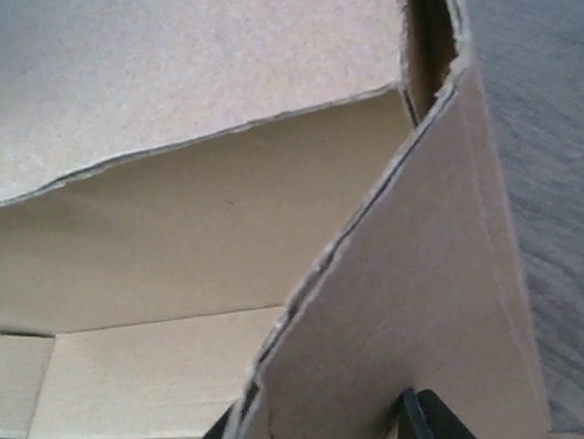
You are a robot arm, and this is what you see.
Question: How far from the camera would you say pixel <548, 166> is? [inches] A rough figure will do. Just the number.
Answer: 9

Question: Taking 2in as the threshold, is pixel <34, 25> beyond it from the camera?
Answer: Yes

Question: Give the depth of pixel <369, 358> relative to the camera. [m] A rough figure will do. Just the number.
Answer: 0.08

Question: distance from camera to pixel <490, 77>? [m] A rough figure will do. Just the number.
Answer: 0.28

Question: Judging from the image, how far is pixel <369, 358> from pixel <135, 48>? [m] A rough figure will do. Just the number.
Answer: 0.07

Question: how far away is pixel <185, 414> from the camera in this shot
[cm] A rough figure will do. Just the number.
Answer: 25

